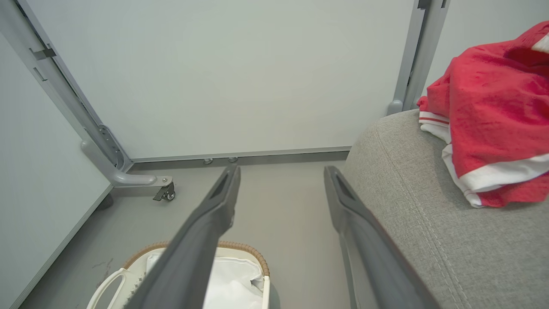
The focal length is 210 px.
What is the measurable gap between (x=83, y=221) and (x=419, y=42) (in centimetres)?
105.6

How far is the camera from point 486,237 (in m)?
0.175

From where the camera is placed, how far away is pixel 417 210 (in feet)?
0.745

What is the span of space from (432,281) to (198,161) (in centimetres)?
83.9

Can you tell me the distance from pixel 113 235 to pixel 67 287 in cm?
16.1

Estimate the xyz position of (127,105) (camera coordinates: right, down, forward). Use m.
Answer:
(-0.474, -0.156, 0.669)

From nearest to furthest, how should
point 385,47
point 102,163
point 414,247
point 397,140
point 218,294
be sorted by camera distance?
point 414,247 < point 397,140 < point 218,294 < point 385,47 < point 102,163

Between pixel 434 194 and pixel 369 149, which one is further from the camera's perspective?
pixel 369 149

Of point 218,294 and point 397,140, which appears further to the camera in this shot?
point 218,294

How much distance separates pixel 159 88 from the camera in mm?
628

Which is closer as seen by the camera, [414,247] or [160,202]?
[414,247]

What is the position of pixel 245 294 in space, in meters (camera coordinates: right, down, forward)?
(-0.056, 0.280, 0.414)

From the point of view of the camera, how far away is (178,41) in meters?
0.545

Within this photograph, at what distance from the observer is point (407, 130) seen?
12.37 inches

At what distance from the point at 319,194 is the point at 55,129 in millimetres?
764

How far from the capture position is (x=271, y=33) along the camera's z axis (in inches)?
20.58

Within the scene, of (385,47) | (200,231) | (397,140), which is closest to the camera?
(200,231)

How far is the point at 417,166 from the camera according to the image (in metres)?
0.261

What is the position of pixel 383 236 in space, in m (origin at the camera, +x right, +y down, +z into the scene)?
(0.036, 0.027, 0.068)

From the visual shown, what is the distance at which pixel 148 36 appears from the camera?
539 mm

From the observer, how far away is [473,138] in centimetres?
18.6

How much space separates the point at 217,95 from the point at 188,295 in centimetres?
63.2

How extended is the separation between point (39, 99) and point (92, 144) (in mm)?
172
